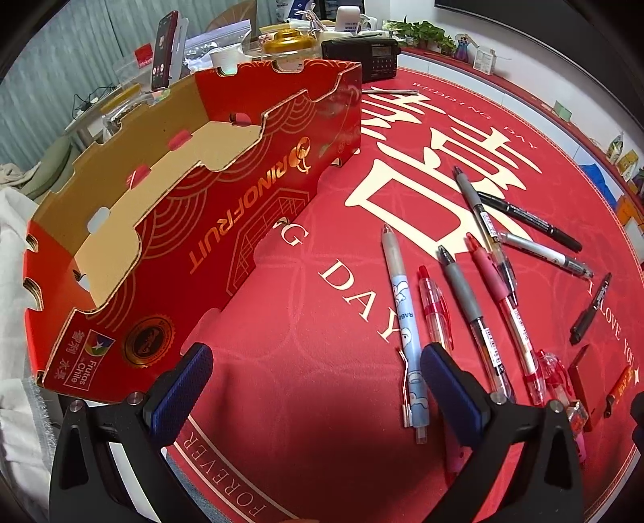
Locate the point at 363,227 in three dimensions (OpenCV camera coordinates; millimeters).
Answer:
(34, -34, 175)

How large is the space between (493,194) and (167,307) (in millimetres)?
273

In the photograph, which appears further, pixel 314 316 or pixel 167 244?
pixel 314 316

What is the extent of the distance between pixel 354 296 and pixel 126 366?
0.448ft

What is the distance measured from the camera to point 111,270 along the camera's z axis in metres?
0.179

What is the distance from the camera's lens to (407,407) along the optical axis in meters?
0.111

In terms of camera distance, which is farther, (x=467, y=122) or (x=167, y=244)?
(x=467, y=122)

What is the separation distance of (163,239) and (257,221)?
0.064 m

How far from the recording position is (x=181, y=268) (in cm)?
10.5

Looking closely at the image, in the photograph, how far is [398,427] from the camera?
0.362ft

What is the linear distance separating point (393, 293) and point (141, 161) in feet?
1.097

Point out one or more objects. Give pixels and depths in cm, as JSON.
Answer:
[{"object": "blue cartoon pen", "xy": [403, 306], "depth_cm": 13.5}, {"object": "empty fruit box", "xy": [169, 209], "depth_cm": 8.4}]

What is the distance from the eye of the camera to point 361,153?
22.0 cm

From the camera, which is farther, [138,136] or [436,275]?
[138,136]

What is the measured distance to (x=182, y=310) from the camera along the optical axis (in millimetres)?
118

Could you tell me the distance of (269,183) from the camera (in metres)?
0.134

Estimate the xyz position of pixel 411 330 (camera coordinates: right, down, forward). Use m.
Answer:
(0.053, 0.030, 0.127)

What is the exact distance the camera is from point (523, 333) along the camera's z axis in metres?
0.114
